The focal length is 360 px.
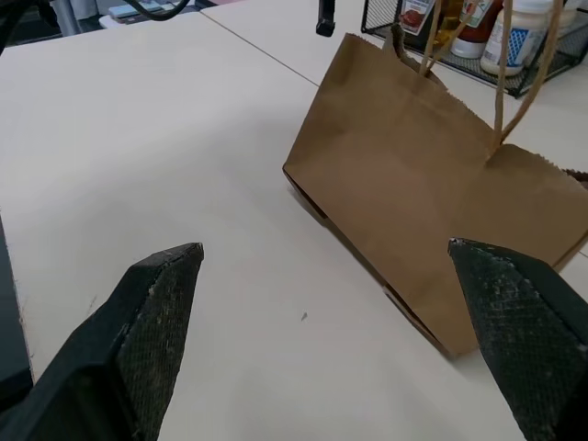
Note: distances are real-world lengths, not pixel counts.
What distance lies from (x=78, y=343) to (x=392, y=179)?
0.781 feet

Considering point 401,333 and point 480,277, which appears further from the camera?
point 401,333

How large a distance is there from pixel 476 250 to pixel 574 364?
3.4 cm

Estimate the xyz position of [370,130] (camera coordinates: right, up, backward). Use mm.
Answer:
(62, 68, -277)

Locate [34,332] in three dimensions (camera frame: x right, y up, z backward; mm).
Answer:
(-178, -79, -251)

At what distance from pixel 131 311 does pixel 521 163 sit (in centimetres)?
21.9

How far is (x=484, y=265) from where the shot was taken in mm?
86

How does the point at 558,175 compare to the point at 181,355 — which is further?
the point at 558,175

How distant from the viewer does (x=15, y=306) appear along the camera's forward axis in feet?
0.865

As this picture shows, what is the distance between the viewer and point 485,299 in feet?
0.278

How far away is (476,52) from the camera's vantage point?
0.572m

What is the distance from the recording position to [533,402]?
0.068m

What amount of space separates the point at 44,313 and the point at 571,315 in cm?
30.6

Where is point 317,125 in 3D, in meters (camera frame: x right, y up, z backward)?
(0.024, 0.079, -0.306)

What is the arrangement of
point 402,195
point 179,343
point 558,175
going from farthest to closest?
1. point 402,195
2. point 558,175
3. point 179,343

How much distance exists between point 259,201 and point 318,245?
74mm

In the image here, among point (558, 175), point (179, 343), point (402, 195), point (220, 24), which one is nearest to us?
point (179, 343)

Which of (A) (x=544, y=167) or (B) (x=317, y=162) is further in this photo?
(B) (x=317, y=162)

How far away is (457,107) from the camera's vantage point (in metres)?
0.229

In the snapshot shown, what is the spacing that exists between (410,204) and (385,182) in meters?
0.026

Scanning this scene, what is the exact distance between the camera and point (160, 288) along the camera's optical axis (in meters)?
0.074

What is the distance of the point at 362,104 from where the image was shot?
279 mm

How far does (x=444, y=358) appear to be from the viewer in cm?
23.9
